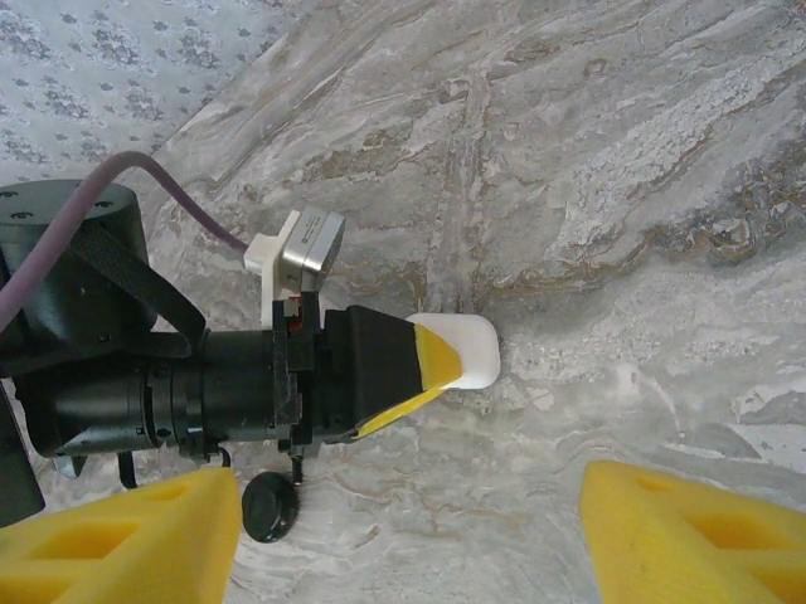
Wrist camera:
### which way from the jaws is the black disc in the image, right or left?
Left.

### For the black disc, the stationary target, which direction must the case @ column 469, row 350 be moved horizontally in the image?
Left.

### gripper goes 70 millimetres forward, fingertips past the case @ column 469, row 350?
No.

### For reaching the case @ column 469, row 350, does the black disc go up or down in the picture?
Up.

